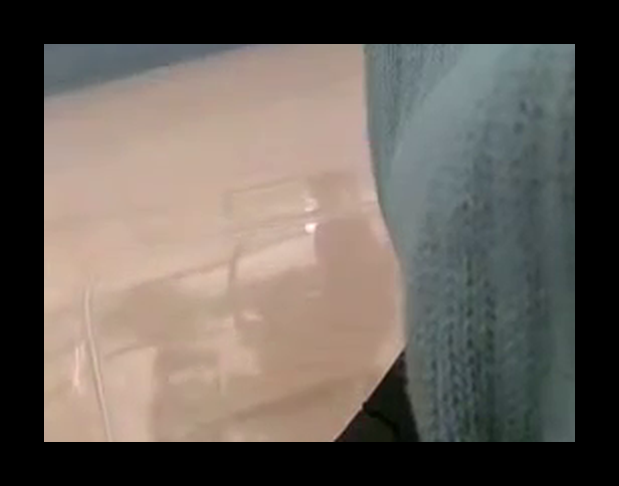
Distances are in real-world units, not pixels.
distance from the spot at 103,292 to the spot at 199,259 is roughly 1.2in
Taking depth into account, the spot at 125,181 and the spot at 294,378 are 3.1in apart.
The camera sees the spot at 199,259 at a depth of 8.1in.
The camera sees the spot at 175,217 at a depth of 8.2in.
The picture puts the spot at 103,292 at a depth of 8.1in.
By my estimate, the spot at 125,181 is 8.2in from the camera.
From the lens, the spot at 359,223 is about 8.1in away.
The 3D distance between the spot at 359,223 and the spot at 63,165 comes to 3.6in.
